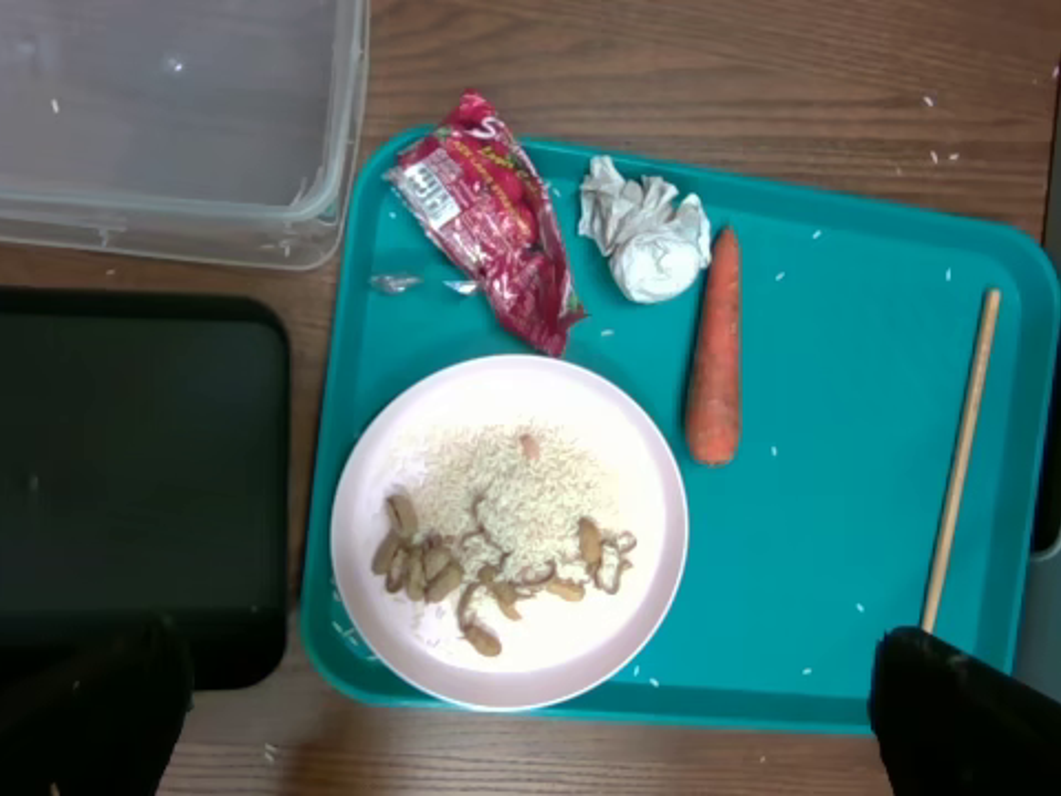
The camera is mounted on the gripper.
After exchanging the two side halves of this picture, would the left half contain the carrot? yes
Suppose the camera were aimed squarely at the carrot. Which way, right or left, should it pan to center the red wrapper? left
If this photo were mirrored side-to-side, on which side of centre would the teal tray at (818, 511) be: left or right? left
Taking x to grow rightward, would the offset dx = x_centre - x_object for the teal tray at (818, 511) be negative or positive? negative
